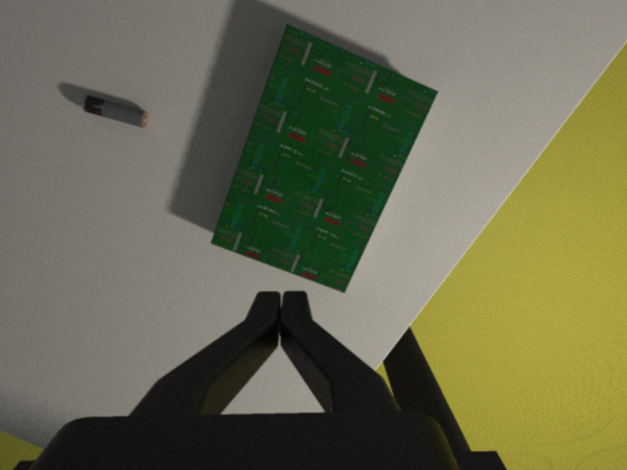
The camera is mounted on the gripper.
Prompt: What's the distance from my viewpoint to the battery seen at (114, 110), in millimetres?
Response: 333 mm

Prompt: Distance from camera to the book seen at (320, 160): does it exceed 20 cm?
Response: yes

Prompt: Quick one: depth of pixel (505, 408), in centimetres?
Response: 127.6 cm

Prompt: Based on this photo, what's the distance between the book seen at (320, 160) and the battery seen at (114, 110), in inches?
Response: 7.0 in

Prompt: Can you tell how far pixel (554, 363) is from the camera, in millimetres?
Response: 1232 mm

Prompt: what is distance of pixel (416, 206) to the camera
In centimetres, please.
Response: 37.4 cm

